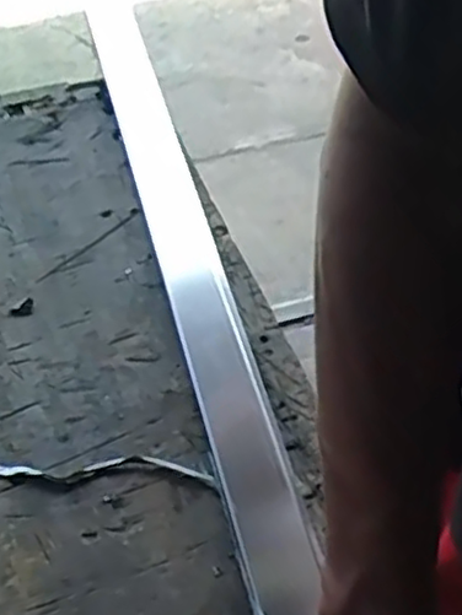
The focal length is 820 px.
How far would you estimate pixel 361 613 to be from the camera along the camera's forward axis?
1.291 ft

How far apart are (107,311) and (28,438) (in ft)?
0.439

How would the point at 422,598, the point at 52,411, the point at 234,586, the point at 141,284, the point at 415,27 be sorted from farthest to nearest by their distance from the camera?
the point at 141,284 → the point at 52,411 → the point at 234,586 → the point at 422,598 → the point at 415,27

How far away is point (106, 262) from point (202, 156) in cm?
171.2

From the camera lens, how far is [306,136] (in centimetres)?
245.8

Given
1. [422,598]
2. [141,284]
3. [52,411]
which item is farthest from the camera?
[141,284]

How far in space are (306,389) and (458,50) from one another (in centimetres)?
32.5

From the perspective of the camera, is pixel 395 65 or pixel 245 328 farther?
pixel 245 328

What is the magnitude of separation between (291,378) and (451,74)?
32.0cm

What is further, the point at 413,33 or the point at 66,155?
the point at 66,155

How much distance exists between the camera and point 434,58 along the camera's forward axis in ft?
1.077

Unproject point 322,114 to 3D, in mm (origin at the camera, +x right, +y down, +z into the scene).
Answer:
(262, -558, 2531)

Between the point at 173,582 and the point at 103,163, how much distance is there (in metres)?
0.415

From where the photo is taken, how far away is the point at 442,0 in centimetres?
31.5

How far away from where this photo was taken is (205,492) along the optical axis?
542 millimetres

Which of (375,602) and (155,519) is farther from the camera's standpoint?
(155,519)

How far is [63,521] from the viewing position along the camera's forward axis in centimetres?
51.9

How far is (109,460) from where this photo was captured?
1.823ft

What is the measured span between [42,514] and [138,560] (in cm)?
7.1

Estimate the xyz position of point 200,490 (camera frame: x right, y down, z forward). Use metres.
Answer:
(-0.020, 0.123, 0.543)

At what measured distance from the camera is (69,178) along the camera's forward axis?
2.510 feet

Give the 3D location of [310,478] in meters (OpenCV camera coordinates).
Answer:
(0.054, 0.116, 0.555)

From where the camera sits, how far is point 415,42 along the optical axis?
33.3 cm
